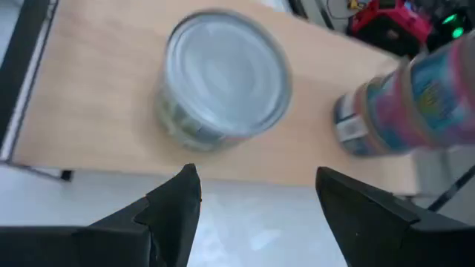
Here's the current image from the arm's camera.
<question>How far do the fingertips need to slide left or right to match up with the tin near (223,100) (centimetres)? Return JSON. Use signs: + is left.</question>
<answer>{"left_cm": 2.2}</answer>
<question>how far ahead of the gripper tips is the tin near (223,100) along its axis
Use centimetres. Return JSON.</question>
<answer>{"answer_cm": 5.6}</answer>
<question>To have my jaws aim straight at the tin near (223,100), which way in my camera view: up or down? Return JSON.</question>
<answer>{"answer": "up"}</answer>
